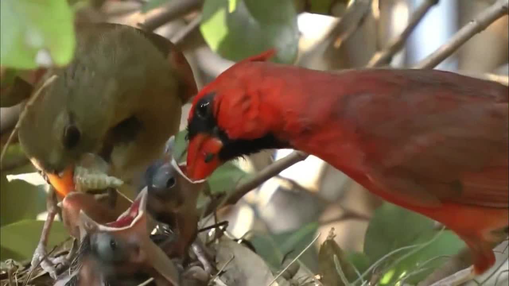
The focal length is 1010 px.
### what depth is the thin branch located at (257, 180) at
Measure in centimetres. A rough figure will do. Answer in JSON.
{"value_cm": 42}

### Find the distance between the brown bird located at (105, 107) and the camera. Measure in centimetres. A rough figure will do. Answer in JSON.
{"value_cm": 43}

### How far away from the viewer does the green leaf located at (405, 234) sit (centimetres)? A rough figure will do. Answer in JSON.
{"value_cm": 43}

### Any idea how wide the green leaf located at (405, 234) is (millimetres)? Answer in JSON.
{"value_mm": 38}

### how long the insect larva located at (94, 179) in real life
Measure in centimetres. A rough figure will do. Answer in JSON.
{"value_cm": 2}

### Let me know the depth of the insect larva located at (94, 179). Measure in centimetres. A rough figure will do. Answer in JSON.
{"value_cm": 40}

